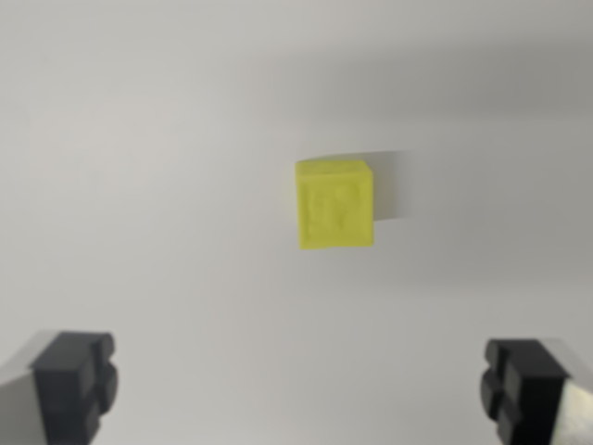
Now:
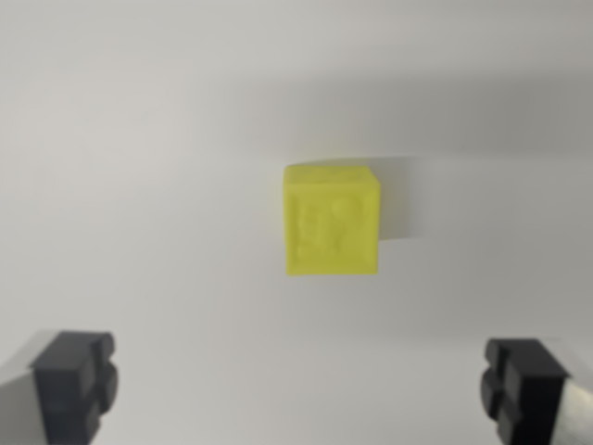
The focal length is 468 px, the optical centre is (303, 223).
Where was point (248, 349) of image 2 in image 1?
[269, 315]
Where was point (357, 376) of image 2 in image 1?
[360, 336]
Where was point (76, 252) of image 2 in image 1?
[124, 239]
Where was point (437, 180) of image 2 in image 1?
[421, 168]
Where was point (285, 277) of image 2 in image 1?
[298, 254]
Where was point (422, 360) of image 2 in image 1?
[414, 320]
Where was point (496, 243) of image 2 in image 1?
[472, 219]
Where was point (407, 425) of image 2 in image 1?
[404, 376]
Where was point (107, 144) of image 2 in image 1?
[149, 148]
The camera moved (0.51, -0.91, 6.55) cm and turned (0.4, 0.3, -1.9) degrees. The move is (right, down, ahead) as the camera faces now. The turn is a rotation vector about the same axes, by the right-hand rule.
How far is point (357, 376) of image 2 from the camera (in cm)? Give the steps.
Same point in image 1: (360, 336)
Lens distortion: small
Without the rotation = (360, 336) rotated by (-0.4, -0.3, 1.9) degrees = (354, 341)
Parallax in y = 341 − 376 = -35 px
Pixels from centre = 341 − 223 = 118 px
Depth = (focal length × move down − pixels from centre × move ahead) ÷ parallax = (468 × (-0.91) − 118 × 6.55) ÷ (-35) = (-425.88 − 772.9) ÷ (-35) = -1198.78 ÷ (-35) = 34.3 cm
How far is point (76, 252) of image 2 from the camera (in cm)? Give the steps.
Same point in image 1: (124, 239)
Lens distortion: small
Without the rotation = (124, 239) rotated by (-0.4, -0.3, 1.9) degrees = (121, 236)
Parallax in x = 121 − 76 = 45 px
Pixels from centre = 121 − 303 = -182 px
Depth = (focal length × move right − pixels from centre × move ahead) ÷ parallax = (468 × 0.51 − (-182) × 6.55) ÷ 45 = (238.68 − (-1192.1)) ÷ 45 = 1430.78 ÷ 45 = 31.8 cm
